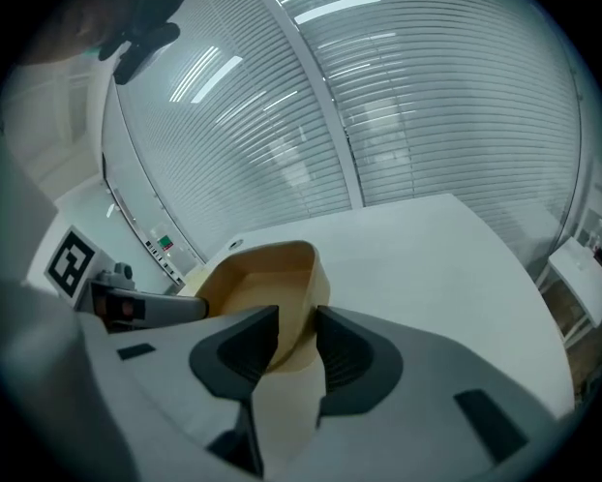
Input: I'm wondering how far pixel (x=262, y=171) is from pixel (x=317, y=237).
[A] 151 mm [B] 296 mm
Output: [B] 296 mm
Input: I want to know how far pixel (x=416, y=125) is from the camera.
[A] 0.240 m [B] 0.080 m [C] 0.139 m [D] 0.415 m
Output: [A] 0.240 m
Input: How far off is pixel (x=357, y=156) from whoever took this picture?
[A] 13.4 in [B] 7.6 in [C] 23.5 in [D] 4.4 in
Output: [A] 13.4 in
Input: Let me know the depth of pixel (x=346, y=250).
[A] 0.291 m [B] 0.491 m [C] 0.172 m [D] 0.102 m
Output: [A] 0.291 m
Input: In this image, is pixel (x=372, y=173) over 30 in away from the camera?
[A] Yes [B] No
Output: [B] No
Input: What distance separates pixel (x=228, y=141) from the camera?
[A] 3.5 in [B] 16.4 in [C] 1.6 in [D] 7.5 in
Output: [B] 16.4 in
